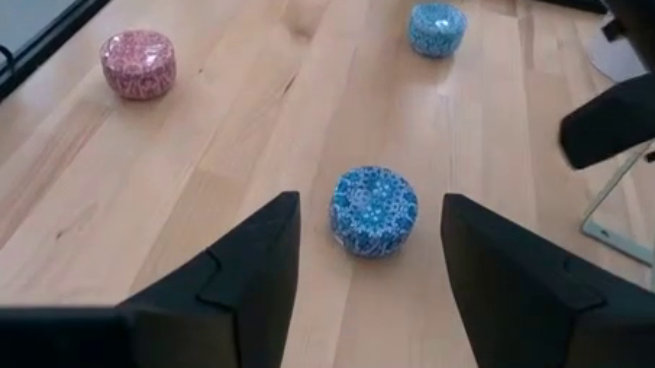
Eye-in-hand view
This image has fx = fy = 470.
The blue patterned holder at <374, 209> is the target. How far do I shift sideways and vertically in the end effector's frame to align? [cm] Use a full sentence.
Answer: The in-plane displacement from the gripper axis to the blue patterned holder at <374, 209> amounts to 1.8 cm to the right and 10.8 cm down.
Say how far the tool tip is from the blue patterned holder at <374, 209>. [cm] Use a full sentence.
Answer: From the end effector fingertips to the blue patterned holder at <374, 209> it is 22.0 cm.
